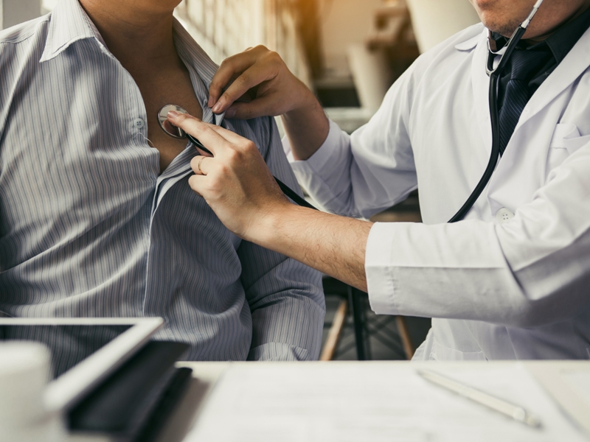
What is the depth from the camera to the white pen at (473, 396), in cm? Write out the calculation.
Opposite edges: (418, 369), (541, 423)
True size parallel to the image plane: about 11.3 cm
Size in the image = sqrt((541 - 418)^2 + (423 - 369)^2) = 134 px
Focal length: about 500 px
Depth = focal length * true size / size in the image = 500 * 11.3 / 134 = 42.2 cm
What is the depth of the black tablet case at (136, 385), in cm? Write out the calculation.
Opposite edges: (83, 433), (186, 343)
True size parallel to the image plane: about 10.5 cm
Size in the image = sqrt((186 - 83)^2 + (433 - 343)^2) = 137 px
Depth = focal length * true size / size in the image = 500 * 10.5 / 137 = 38.3 cm
